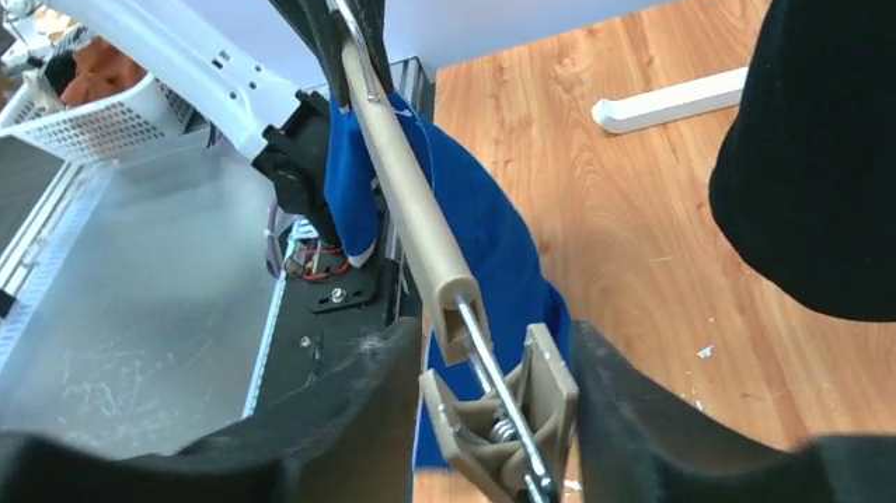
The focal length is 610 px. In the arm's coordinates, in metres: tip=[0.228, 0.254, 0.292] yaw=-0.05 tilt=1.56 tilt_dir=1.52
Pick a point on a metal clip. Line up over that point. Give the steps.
Metal clip: pixel (511, 460)
Going straight down, the gripper lands at: (496, 333)
Offset right in the image ≈ 0.007 m
Offset up in the image ≈ -0.036 m
Image right, in the arm's axes = (cos(yaw), sin(yaw)) = (cos(-0.05), sin(-0.05)) = (0.999, -0.050)
Image up, in the arm's axes = (-sin(yaw), cos(yaw)) = (0.050, 0.999)
Move = offset right × image right + offset up × image up = 0.007 × (0.999, -0.050) + (-0.036) × (0.050, 0.999) = (0.005, -0.036) m
Target = tip + move = (0.228, 0.254) + (0.005, -0.036) = (0.233, 0.218) m
Distance to move = √(0.005² + (-0.036)²) = 0.036 m
Lined up before moving (within 0.02 m)? 0.036 ≥ 0.02, so no
